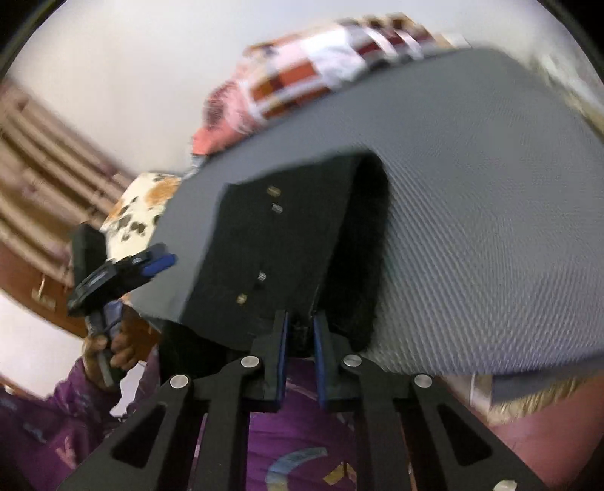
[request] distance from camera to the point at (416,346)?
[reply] around 148 mm
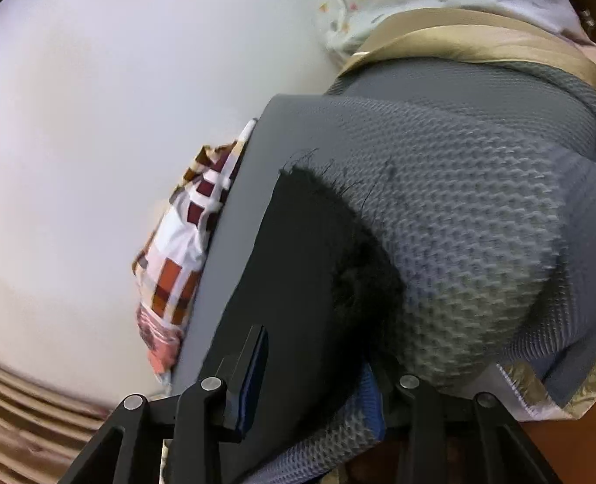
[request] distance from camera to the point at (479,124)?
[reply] around 90 mm
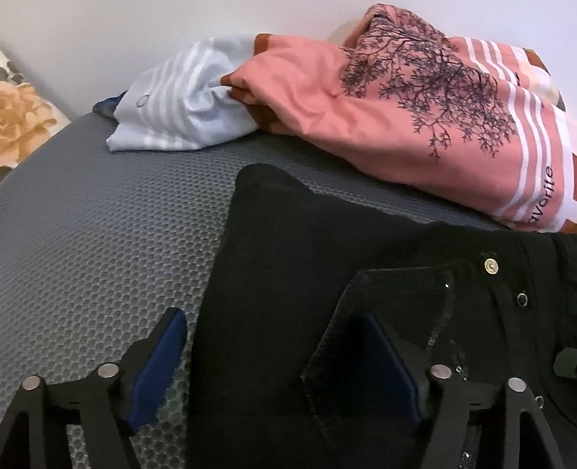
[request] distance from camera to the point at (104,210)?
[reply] around 184 mm
